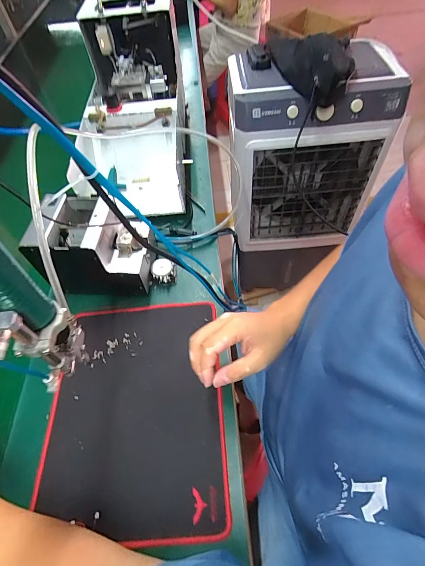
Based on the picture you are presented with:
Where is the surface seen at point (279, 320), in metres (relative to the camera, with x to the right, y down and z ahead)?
(0.093, 0.052, 0.422)

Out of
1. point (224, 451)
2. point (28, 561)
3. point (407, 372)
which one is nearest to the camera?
point (407, 372)

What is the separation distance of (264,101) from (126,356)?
636mm

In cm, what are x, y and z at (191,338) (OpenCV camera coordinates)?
(-2.7, 7.2, 39.7)

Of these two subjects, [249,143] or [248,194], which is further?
[248,194]

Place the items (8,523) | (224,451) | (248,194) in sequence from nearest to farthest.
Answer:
(8,523) → (224,451) → (248,194)

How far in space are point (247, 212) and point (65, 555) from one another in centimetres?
85.2

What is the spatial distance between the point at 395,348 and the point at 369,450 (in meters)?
0.078

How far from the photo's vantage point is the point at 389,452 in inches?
8.15

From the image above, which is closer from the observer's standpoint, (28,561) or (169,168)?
(28,561)

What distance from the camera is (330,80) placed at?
25.68 inches

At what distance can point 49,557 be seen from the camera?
0.268 m

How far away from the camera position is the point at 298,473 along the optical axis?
1.089 ft

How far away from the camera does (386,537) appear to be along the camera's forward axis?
171mm

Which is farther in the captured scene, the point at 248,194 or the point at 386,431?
the point at 248,194

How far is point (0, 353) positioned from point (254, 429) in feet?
3.198

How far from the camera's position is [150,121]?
69.6 cm

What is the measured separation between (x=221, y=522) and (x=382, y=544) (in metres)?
0.280

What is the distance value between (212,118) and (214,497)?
2158 mm

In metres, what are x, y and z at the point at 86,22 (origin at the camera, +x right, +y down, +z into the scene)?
(-0.282, -0.584, 0.683)

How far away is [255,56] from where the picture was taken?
2.523ft

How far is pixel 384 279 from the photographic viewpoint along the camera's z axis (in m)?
0.255

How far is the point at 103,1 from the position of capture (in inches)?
27.59
